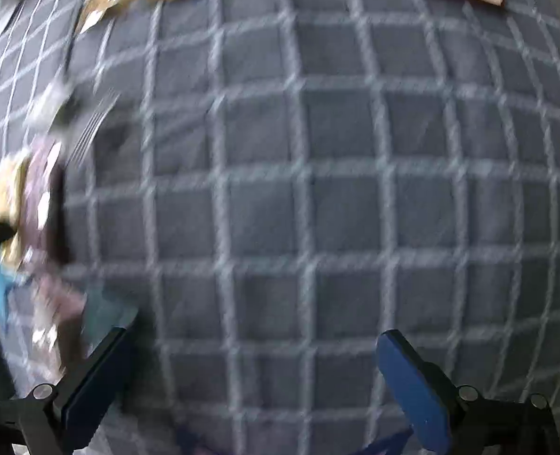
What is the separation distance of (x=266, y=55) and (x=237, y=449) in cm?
26.1

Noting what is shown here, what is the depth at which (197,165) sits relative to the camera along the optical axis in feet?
0.510

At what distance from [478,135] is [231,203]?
0.505 feet

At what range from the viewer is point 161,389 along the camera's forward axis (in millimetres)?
167

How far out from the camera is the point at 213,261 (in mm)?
159

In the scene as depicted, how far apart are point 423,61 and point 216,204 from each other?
0.152 m

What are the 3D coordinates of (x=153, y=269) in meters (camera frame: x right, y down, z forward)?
(-0.075, 0.025, 0.161)

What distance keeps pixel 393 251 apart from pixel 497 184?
0.084m

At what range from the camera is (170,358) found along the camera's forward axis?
16.5cm

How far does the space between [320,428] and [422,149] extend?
18.3cm

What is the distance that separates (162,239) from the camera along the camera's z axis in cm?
16.0

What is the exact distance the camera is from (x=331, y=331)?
155 millimetres

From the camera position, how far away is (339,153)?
0.148 meters

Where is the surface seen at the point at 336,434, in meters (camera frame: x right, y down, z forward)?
(0.042, 0.139, 0.158)

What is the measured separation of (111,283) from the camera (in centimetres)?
16.6

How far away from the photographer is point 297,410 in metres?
0.160

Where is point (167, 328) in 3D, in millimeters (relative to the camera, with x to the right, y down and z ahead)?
(-69, 62, 164)

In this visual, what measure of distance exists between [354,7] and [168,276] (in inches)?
7.99
